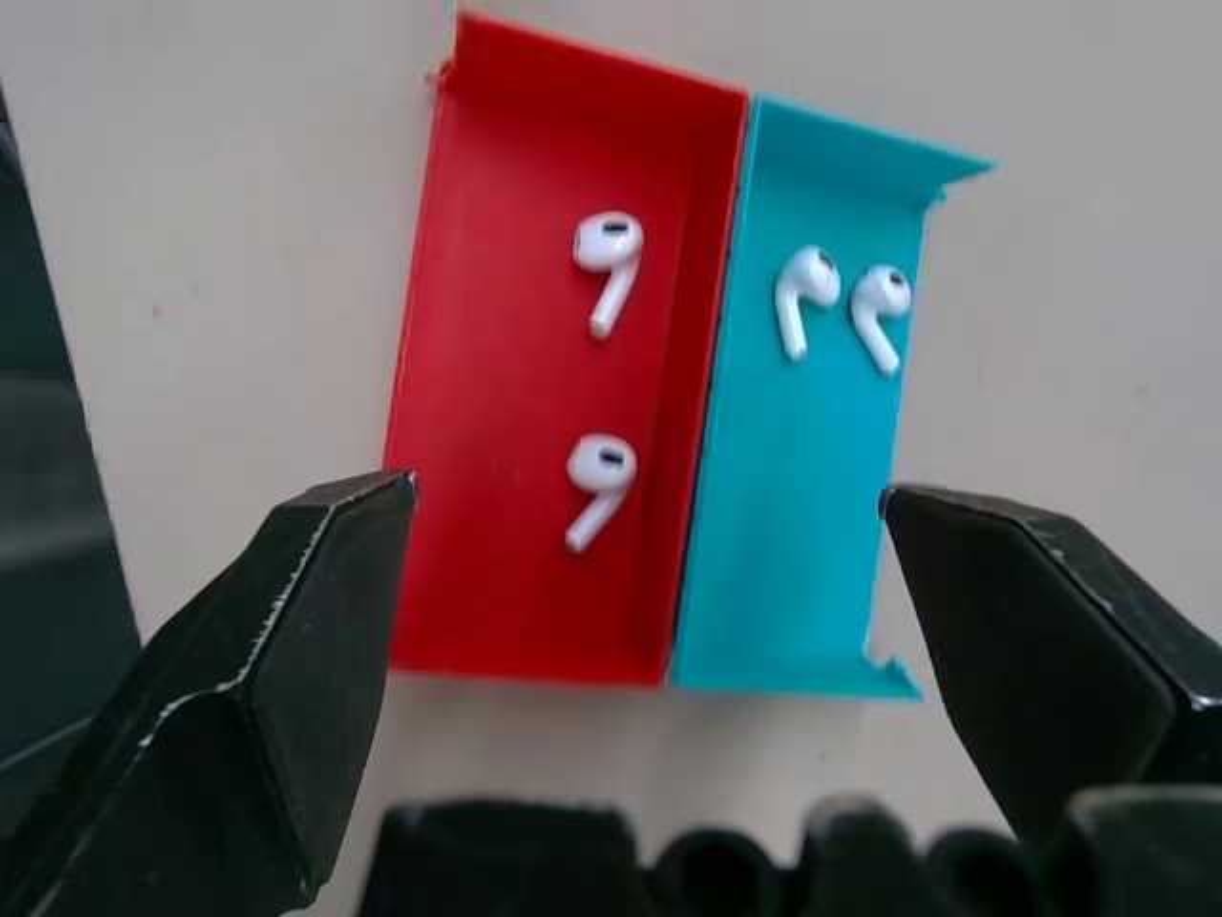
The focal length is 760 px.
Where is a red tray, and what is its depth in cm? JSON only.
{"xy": [558, 132], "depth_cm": 20.5}
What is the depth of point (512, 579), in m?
0.203
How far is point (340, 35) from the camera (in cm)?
19.0
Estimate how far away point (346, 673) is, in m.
0.075
